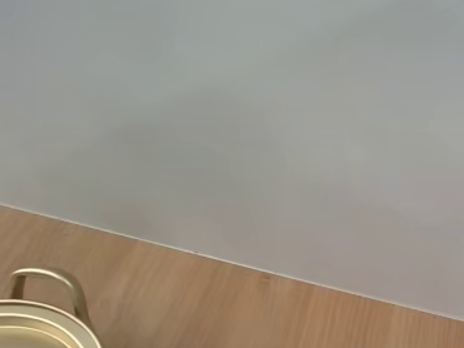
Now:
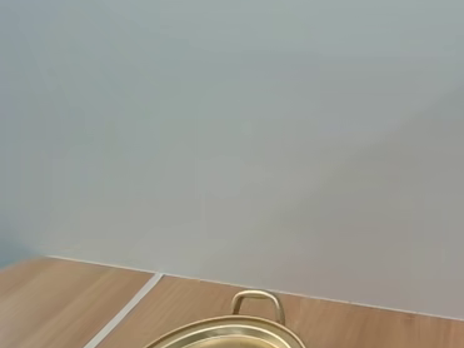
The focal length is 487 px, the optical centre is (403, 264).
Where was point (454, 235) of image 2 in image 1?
[312, 208]
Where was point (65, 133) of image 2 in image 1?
out of view
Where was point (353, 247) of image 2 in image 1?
[189, 200]
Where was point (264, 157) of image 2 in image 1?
[39, 76]
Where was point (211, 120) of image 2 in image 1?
out of view
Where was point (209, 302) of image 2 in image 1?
[9, 240]
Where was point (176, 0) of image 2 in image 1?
out of view
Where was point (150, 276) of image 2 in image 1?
out of view
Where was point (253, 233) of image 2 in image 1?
[53, 165]
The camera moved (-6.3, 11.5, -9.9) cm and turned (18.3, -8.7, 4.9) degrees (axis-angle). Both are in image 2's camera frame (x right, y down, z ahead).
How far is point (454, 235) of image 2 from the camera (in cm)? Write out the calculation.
Same point in image 1: (312, 208)
Lens distortion: small
Corrected for the turn = (312, 208) rotated by (-18.3, 8.7, -4.9) degrees = (389, 370)
Shift in y = 370 - 235 = 135 px
Pixels from centre = 370 - 264 = 106 px
Depth = (focal length * move down - pixels from centre * move ahead) / shift = (487 * 11.5 - 106 * (-9.9)) / 135 = (5600.5 - (-1049.4)) / 135 = 6649.9 / 135 = 49.3 cm
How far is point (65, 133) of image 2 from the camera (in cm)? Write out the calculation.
Same point in image 1: out of view, so can't triangulate
Estimated depth ≈ 52.9 cm
